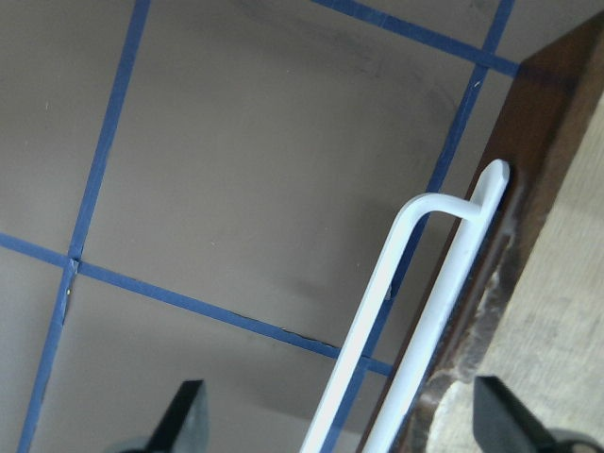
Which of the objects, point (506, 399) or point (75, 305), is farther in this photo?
point (75, 305)

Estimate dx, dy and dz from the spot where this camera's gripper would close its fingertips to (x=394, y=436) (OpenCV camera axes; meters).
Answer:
(0.027, 0.033, 0.030)

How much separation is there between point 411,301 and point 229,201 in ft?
0.528

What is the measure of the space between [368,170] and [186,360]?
0.208 m

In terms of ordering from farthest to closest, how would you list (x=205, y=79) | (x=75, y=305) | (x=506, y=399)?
1. (x=75, y=305)
2. (x=205, y=79)
3. (x=506, y=399)

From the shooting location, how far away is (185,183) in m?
0.325

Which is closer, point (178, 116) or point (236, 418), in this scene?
point (178, 116)

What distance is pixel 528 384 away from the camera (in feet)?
0.747

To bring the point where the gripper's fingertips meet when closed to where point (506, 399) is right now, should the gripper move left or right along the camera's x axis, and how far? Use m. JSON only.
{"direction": "right", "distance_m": 0.047}

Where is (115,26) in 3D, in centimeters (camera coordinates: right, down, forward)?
(-13.4, -13.8, 30.4)

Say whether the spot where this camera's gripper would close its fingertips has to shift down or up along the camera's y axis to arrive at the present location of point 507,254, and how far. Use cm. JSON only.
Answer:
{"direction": "up", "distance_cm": 4.9}

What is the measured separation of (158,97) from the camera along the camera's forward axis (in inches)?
12.34

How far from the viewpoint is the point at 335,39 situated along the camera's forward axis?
30.8 centimetres

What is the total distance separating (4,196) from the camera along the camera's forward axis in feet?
1.064

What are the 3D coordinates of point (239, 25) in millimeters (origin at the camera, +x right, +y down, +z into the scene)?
(-48, -139, 306)

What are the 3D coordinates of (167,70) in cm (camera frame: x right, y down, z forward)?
(-10.0, -10.9, 31.0)

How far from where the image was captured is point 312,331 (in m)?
0.347

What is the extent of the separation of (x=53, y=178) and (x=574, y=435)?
37.4 centimetres

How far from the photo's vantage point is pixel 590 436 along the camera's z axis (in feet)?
0.762

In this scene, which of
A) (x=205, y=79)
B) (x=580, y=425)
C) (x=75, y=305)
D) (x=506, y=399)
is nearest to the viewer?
(x=506, y=399)

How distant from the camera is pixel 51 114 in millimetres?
314

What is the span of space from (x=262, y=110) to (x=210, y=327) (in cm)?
17.1

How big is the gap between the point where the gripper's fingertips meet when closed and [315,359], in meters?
0.197

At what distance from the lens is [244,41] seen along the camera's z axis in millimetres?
308

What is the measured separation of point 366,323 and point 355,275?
145 mm

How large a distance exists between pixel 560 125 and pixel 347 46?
0.630 feet

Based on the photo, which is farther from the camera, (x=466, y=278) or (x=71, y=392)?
(x=71, y=392)
